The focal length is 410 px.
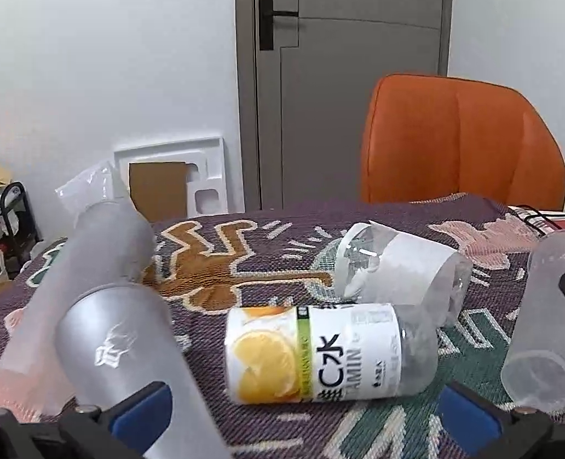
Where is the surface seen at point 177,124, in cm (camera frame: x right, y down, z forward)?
(-41.8, -42.6, 156.3)

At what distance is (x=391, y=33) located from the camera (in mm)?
1471

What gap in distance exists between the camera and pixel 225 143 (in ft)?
5.33

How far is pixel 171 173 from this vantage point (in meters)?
1.58

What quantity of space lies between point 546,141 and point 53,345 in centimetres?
87.9

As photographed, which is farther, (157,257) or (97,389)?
(157,257)

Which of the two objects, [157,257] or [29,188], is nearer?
[157,257]

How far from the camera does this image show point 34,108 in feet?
4.65

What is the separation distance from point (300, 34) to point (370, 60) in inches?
11.76

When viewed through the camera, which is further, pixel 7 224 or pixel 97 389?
pixel 7 224

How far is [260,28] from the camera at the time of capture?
1.42 metres

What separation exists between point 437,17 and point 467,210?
1.34 metres

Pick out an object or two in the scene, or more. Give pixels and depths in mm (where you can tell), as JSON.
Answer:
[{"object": "orange chair", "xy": [460, 141], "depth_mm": 753}, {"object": "lemon-label bottle", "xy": [329, 355], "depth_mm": 219}, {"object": "clear white-label bottle", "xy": [398, 267]}]

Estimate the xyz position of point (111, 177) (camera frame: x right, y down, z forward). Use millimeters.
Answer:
(-653, -214, 1467)

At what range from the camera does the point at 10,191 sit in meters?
1.44

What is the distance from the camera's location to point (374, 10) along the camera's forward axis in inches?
56.04

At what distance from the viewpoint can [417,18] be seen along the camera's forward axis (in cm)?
145.0

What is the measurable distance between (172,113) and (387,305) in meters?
1.49
